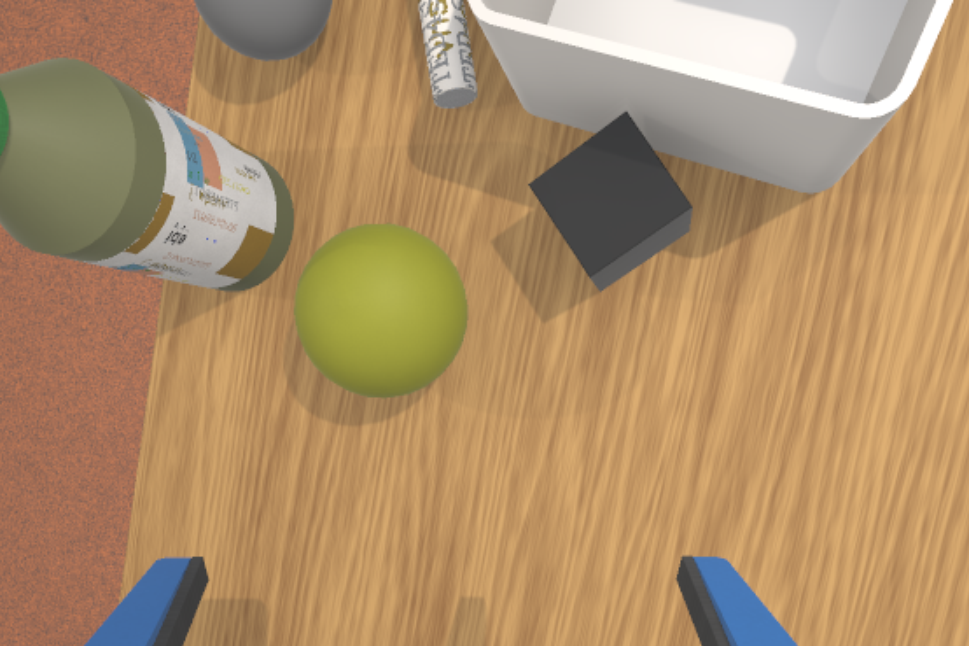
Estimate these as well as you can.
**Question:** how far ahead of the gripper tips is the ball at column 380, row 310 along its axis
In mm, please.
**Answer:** Roughly 120 mm

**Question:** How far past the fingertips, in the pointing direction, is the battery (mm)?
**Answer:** Roughly 207 mm

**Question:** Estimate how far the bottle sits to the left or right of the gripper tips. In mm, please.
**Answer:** Left by 107 mm

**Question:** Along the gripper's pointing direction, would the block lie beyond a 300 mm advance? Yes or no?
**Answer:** No

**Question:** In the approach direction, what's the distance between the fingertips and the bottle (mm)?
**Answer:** Roughly 125 mm

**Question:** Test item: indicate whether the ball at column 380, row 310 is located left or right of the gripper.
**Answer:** Left

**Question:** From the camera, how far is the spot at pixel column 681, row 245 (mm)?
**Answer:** Roughly 271 mm

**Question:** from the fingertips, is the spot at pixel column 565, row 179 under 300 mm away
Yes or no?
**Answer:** Yes

